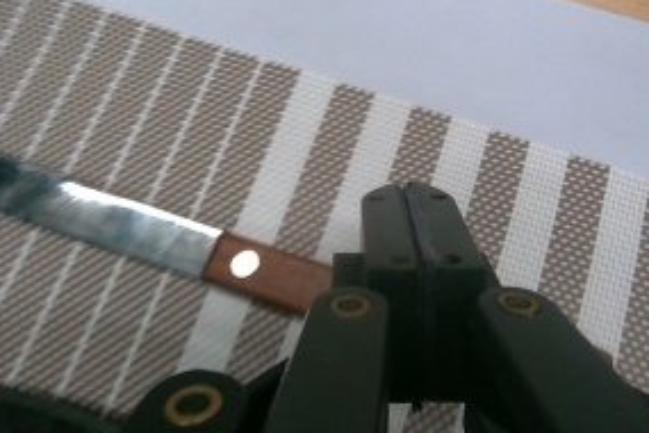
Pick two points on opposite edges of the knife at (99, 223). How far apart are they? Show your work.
Physical size ≈ 1.4 cm
Edges: (92, 245), (110, 193)
Apparent size = √((110 − 92)² + (245 − 193)²) = 55 px
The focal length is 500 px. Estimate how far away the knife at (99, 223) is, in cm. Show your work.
Distance from the camera = focal length × physical size ÷ apparent size = 500 × 1.4 ÷ 55 = 12.7 cm
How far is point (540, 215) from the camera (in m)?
0.131
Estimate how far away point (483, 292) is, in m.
0.073
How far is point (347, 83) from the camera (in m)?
0.142
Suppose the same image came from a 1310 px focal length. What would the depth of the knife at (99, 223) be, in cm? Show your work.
Distance from the camera = focal length × physical size ÷ apparent size = 1310 × 1.4 ÷ 55 = 33.3 cm
